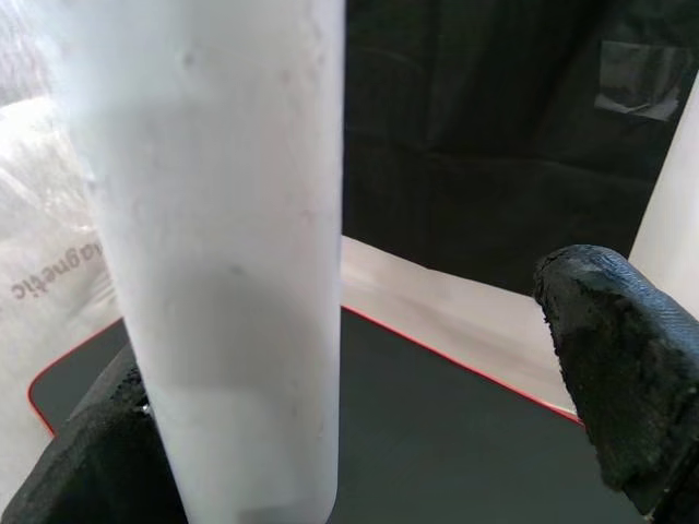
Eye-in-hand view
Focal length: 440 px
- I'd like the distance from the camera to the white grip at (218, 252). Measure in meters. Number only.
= 0.050
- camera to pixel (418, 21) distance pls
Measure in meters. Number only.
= 0.411
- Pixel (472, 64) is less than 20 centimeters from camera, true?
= no
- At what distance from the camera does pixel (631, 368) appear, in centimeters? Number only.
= 6.7
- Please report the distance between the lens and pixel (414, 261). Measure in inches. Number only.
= 21.9
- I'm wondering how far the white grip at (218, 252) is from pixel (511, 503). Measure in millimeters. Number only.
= 309
